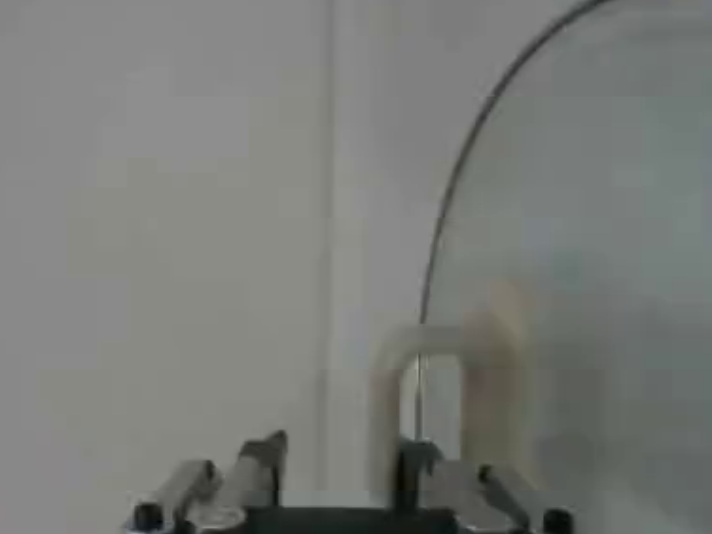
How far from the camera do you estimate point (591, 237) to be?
0.724 ft

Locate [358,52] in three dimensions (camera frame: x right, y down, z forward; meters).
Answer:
(0.001, -0.165, 0.491)

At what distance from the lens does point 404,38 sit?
1.310 ft

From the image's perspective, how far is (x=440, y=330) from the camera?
0.33m

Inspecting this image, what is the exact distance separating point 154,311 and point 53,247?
0.325ft

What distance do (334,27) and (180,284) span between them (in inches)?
10.35

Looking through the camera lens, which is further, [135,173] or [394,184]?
[135,173]

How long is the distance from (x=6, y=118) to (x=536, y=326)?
1.494 feet

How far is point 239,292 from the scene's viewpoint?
1.817 ft

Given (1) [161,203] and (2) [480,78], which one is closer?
(2) [480,78]

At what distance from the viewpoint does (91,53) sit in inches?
20.16

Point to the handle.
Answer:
[451,391]

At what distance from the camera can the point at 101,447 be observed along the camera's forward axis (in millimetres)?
522

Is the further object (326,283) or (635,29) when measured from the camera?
(326,283)

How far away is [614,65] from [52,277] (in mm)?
456

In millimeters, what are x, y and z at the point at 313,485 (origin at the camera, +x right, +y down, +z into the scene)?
(-41, 207, 581)

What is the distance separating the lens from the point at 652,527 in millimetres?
193

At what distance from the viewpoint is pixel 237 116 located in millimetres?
549
